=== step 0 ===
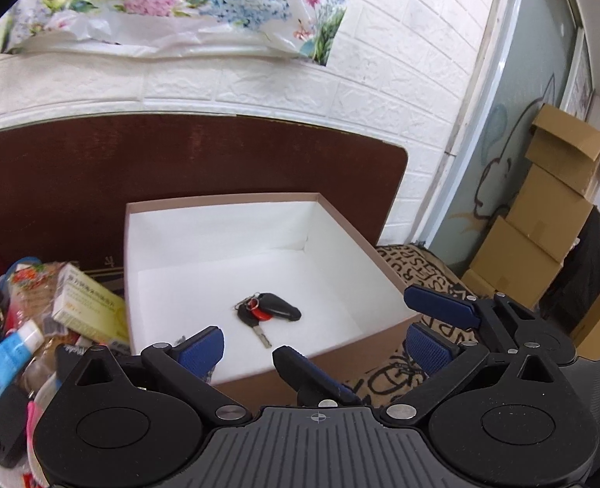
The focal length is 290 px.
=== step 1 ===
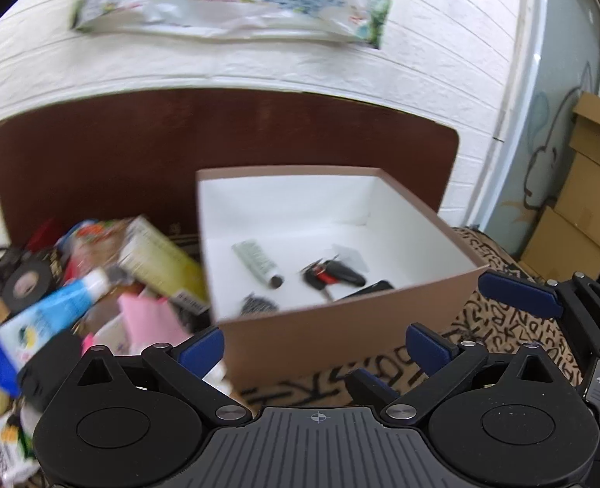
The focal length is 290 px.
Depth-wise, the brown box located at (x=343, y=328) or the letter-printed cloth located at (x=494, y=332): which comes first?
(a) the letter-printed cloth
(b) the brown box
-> (b)
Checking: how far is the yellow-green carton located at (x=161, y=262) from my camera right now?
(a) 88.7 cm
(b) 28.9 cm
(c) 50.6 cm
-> (b)
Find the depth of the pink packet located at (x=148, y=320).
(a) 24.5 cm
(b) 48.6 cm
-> (a)
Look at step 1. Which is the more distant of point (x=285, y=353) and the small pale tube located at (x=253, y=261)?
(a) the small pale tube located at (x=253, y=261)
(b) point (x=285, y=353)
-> (a)
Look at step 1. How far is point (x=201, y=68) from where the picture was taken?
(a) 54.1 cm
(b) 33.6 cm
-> (b)
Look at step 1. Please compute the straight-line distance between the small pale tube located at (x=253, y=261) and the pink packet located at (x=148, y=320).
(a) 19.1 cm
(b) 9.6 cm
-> (a)
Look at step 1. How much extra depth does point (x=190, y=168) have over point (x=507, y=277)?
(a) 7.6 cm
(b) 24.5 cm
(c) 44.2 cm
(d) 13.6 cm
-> (b)
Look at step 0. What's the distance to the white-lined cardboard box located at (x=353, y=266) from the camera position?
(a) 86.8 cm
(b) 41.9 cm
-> (b)
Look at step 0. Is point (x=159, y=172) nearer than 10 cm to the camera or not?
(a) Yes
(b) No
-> (b)
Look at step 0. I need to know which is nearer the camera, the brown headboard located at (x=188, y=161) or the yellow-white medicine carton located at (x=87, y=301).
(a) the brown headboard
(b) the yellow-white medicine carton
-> (b)
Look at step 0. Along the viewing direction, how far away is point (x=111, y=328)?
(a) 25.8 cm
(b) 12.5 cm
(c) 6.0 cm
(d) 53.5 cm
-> (a)
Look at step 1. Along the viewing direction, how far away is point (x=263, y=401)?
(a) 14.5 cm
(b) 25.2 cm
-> (b)
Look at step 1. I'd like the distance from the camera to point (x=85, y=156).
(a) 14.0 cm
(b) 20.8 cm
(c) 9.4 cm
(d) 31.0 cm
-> (d)
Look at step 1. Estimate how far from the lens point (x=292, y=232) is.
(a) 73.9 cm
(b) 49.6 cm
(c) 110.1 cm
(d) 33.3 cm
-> (b)
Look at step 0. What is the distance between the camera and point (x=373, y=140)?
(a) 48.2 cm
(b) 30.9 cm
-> (a)
